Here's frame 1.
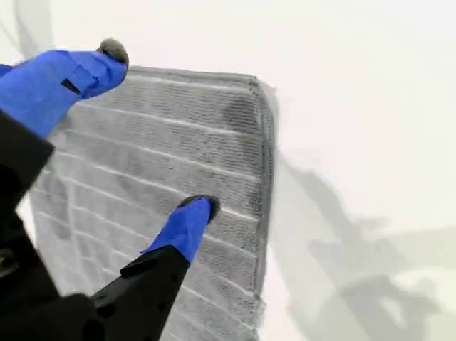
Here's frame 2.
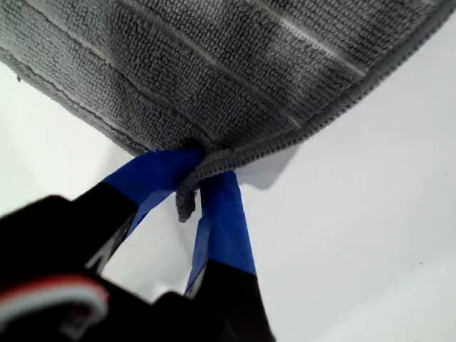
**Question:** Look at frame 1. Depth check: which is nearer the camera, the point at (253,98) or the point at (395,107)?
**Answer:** The point at (395,107)

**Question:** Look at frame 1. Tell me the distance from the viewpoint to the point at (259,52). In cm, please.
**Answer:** 15.5 cm

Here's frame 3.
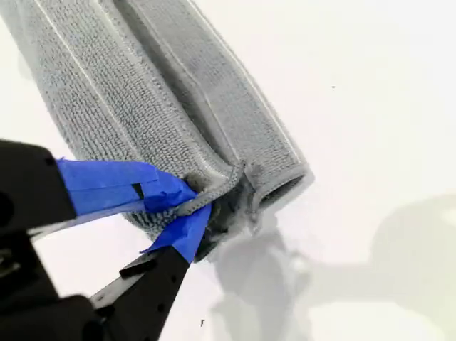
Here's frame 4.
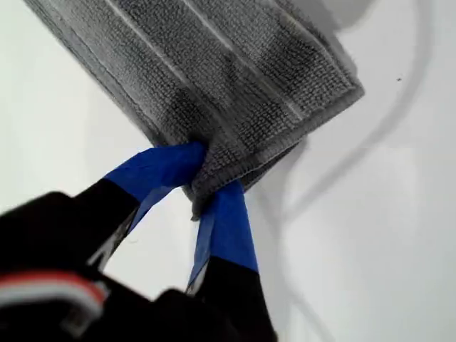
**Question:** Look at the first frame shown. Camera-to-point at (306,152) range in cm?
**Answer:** 15.3 cm

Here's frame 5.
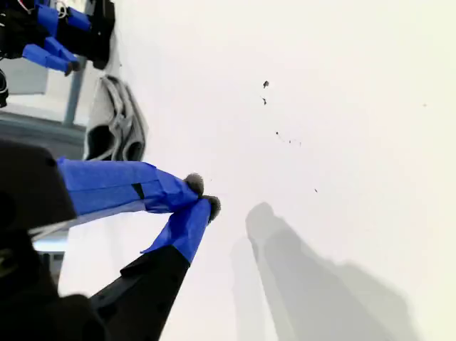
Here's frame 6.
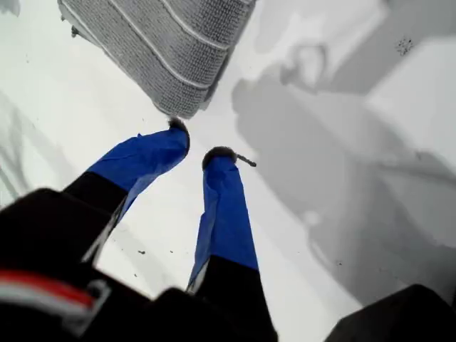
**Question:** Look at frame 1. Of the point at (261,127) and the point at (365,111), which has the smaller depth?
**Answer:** The point at (365,111)

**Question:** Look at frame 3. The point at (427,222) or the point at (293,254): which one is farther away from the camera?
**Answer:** The point at (293,254)

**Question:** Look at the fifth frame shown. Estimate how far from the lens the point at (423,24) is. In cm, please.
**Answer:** 9.4 cm

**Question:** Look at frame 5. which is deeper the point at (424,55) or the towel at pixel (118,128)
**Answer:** The towel at pixel (118,128)

